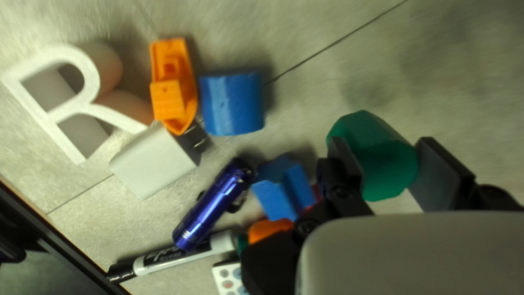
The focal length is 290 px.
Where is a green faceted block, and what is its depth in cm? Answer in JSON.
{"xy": [384, 153], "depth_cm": 14.6}
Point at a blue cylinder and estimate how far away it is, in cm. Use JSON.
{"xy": [232, 103], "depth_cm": 19.3}
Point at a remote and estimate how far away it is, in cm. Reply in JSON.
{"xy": [226, 270], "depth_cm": 27.1}
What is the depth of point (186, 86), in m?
0.193
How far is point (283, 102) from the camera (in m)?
0.228
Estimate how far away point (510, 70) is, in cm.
23.4
